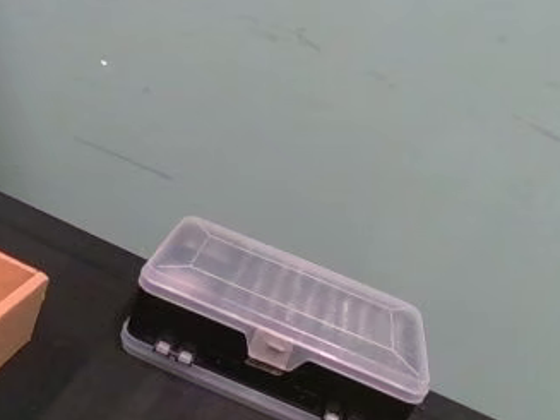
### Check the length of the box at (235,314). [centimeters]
14.9

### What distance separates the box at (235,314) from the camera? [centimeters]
33.3

